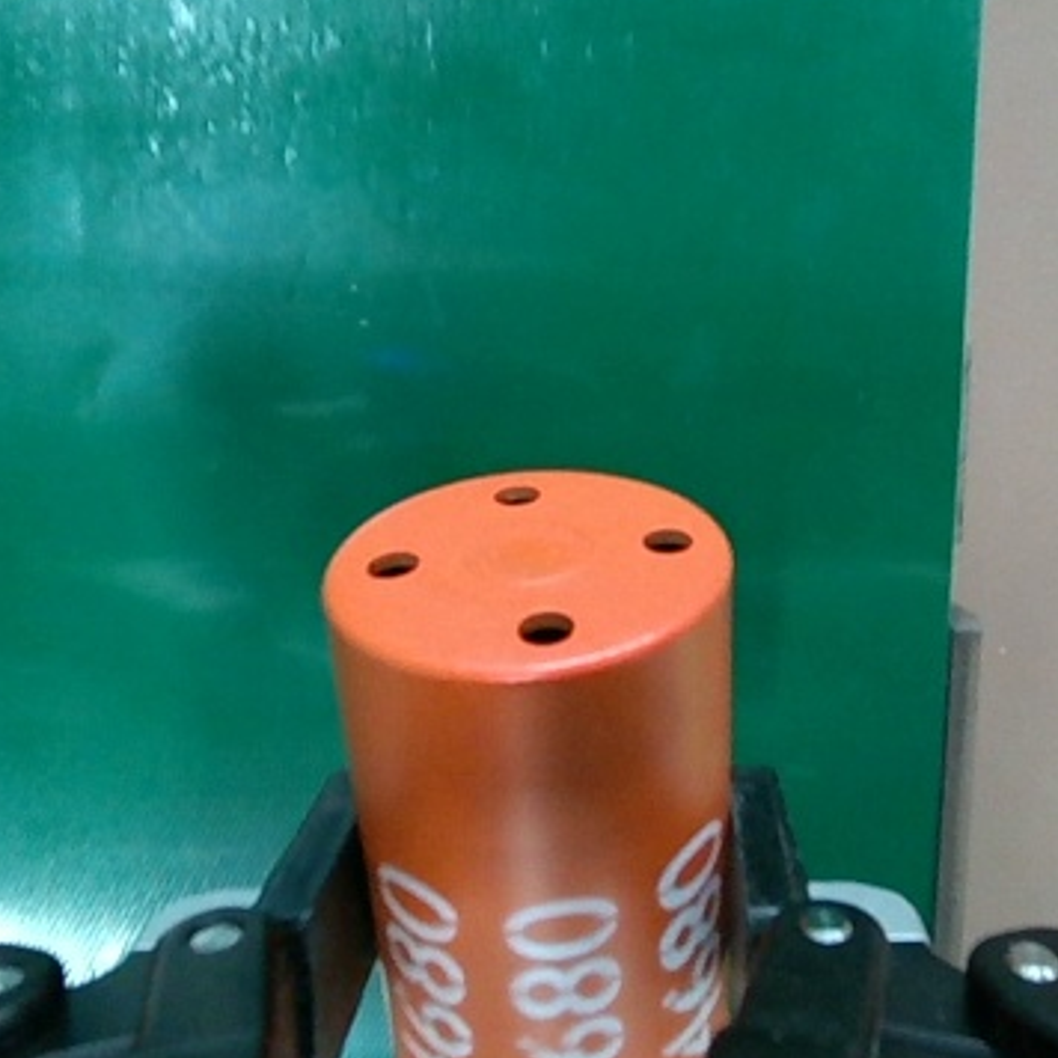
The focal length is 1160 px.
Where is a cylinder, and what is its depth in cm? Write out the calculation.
Pixel: (530, 622)
Endpoints: (355, 784), (729, 784)
Size in the image = 729 - 355 = 374 px
Real size ≈ 4.2 cm
Distance from the camera = focal length × real size / size in the image = 1160 × 4.2 / 374 = 13.0 cm
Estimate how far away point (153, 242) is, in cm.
16.1
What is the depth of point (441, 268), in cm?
16.8
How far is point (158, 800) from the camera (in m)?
0.168
